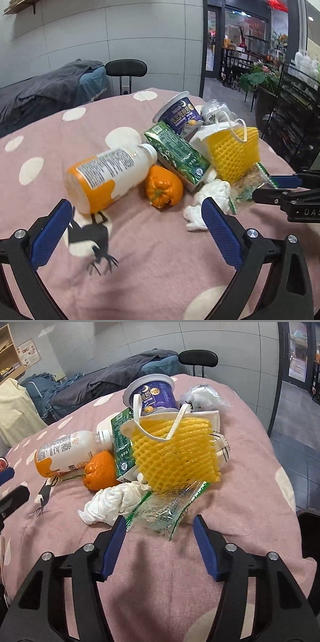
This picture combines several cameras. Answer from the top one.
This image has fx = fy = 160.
Input: Not the length, the width: how wide is the white-and-orange bottle at x=107, y=177 (meters)? Answer in JSON.
Output: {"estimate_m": 0.058}
Input: Along the viewing direction, how far away is the black chair at x=126, y=69 (meters)? Answer in JSON.
Output: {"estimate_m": 1.065}
Input: depth from camera for the green carton at x=177, y=153
I need it in meters. Answer in JSON.
Output: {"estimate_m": 0.245}
